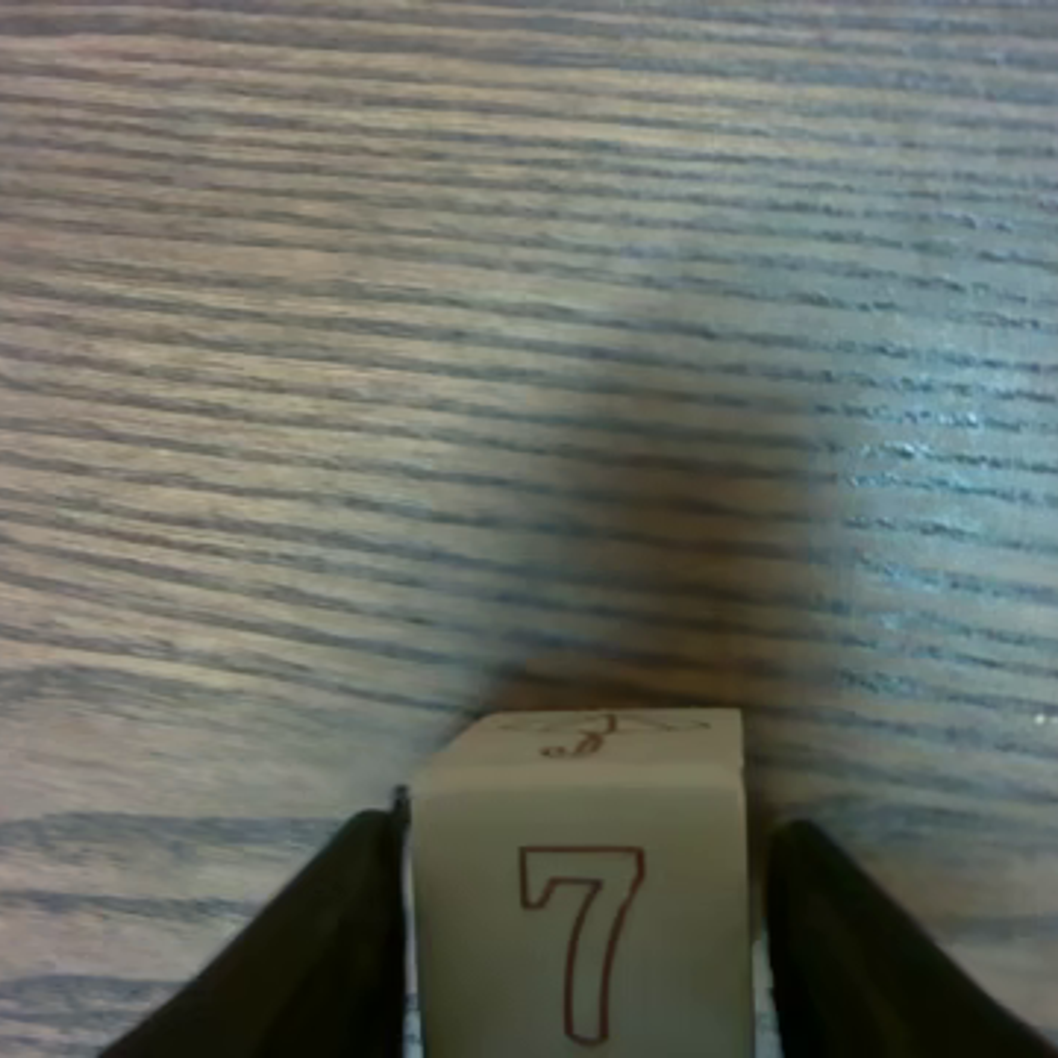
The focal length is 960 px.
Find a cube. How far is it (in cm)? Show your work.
Pixel: (577, 806)
Endpoints: (415, 883), (747, 883)
Apparent size = 747 - 415 = 332 px
Physical size ~ 2.8 cm
Distance from the camera = focal length * physical size / apparent size = 960 * 2.8 / 332 = 8.1 cm
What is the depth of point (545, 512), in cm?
11.4
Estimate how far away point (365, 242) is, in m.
0.12
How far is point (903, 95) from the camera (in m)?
0.11
